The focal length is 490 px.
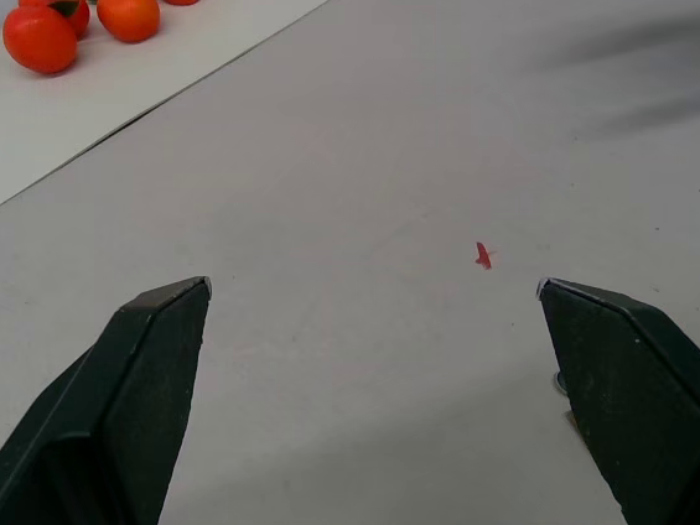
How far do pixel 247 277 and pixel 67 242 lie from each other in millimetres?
86

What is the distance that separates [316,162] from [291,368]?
11.3 centimetres

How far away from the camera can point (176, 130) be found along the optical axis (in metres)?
0.264

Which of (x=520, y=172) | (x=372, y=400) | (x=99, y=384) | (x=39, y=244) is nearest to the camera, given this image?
(x=99, y=384)

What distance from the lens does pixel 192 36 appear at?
0.321 meters

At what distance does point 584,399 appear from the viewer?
8.7 cm

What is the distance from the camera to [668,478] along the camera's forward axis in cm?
6.7

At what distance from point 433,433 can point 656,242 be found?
146mm

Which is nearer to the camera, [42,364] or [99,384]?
[99,384]

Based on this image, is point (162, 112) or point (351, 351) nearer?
point (351, 351)

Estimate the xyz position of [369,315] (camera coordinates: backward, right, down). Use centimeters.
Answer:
(-20.0, 0.8, 2.1)

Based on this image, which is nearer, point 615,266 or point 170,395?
point 170,395

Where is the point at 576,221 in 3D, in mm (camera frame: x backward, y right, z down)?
(-236, 108, -20)

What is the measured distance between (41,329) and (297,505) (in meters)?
0.123

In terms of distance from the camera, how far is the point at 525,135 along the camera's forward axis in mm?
272

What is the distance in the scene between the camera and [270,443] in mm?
165

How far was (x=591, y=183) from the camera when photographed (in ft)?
0.825

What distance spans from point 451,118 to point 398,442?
185 mm

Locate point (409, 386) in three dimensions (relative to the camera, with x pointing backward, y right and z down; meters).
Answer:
(-0.181, 0.022, 0.046)

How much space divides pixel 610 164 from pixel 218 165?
0.673ft

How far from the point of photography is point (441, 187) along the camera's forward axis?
9.65 inches

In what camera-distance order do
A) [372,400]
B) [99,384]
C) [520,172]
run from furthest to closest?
[520,172]
[372,400]
[99,384]

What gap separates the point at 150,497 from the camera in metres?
0.069
